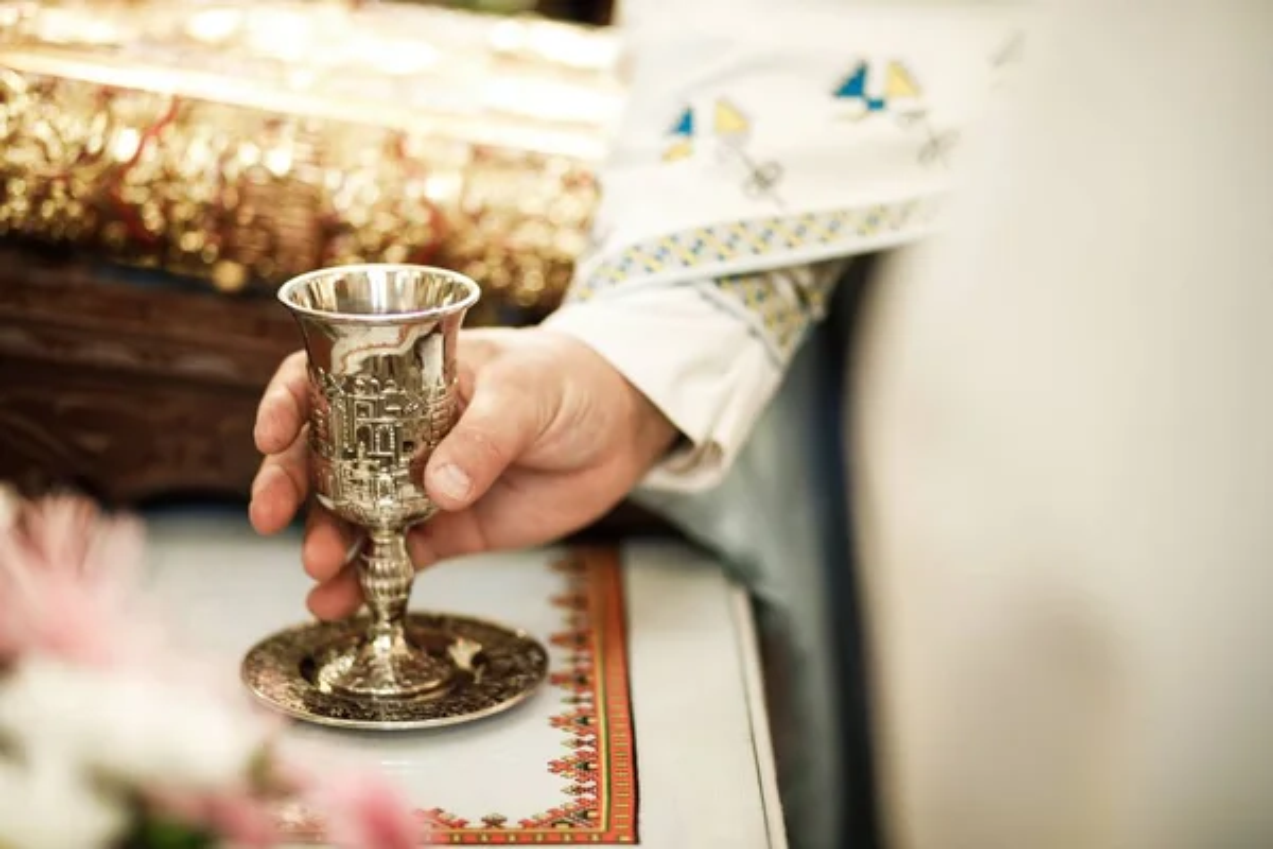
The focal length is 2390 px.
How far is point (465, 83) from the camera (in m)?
1.001
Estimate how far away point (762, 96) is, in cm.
91.5
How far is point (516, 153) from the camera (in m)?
0.934
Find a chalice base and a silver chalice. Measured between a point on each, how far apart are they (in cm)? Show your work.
Chalice base: pixel (402, 686), depth: about 76.1 cm
Silver chalice: pixel (387, 499), depth: about 72.5 cm
Offset in the image plane: about 6.1 cm
Depth offset = 76.1 - 72.5 = 3.6 cm
Total distance = sqrt(offset in the image plane^2 + depth offset^2) = sqrt(6.1^2 + 3.6^2) = 7.1 cm
